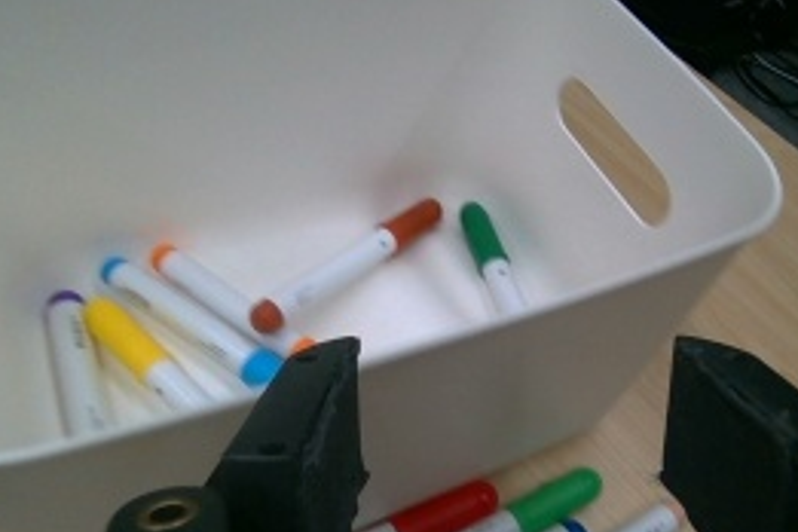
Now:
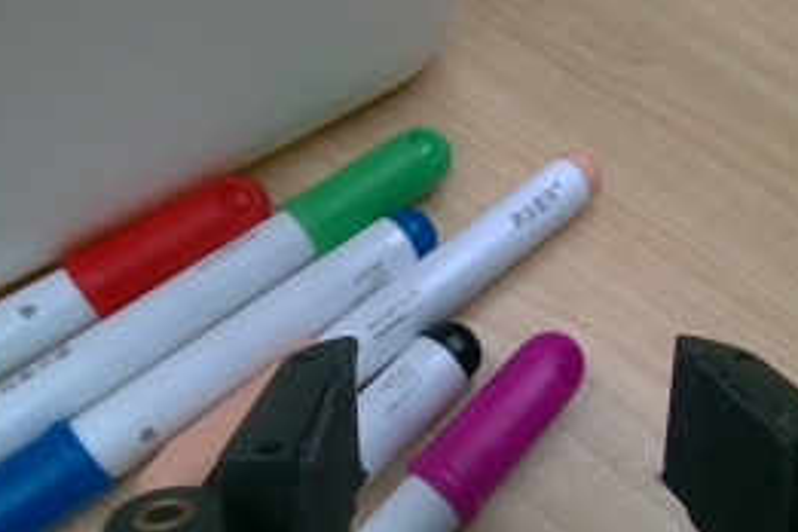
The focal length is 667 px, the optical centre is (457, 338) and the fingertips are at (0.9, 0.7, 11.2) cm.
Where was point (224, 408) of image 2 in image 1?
out of view
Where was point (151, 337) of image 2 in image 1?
out of view
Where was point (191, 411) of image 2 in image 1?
out of view
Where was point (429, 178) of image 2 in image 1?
[587, 500]
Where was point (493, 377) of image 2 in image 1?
out of view
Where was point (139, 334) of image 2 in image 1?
out of view
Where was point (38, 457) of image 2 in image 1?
out of view
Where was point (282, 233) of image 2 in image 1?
[505, 523]
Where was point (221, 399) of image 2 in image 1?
out of view
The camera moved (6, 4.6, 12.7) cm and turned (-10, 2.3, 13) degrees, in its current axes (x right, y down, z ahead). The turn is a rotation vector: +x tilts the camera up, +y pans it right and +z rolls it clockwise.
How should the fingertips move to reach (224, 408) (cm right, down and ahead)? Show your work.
Same point in image 1: out of view, so can't triangulate
Estimated depth ≈ 13.3 cm
Right of the camera = (x − centre x) × depth / focal length = (224 − 457) × 13.3 / 667 = -4.6 cm
Down from the camera = (y − centre y) × depth / focal length = (408 − 338) × 13.3 / 667 = 1.4 cm
Offset = (right, down, depth) − fingertips = (-4.6, 1.4, 13.3) − (0.9, 0.7, 11.2) = (-5.5, 0.7, 2.1) cm
Would closing now pinch that exact spot? no
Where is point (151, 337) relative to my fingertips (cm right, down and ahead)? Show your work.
Same point in image 1: out of view, so can't triangulate
Estimated depth ≈ 13.9 cm
Right of the camera = (x − centre x) × depth / focal length = (151 − 457) × 13.9 / 667 = -6.4 cm
Down from the camera = (y − centre y) × depth / focal length = (337 − 338) × 13.9 / 667 = 0.0 cm
Offset = (right, down, depth) − fingertips = (-6.4, 0.0, 13.9) − (0.9, 0.7, 11.2) = (-7.3, -0.7, 2.7) cm
Would closing now pinch that exact spot? no
